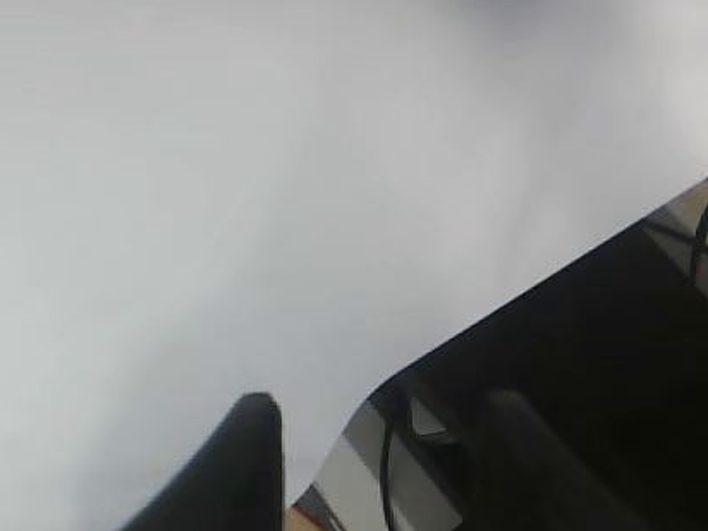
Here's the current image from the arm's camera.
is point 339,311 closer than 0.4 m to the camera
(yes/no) yes
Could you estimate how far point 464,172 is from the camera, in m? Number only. 0.281
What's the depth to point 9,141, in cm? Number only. 23.5
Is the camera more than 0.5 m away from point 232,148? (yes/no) no
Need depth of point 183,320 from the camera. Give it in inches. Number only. 10.7
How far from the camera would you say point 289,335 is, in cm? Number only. 28.5
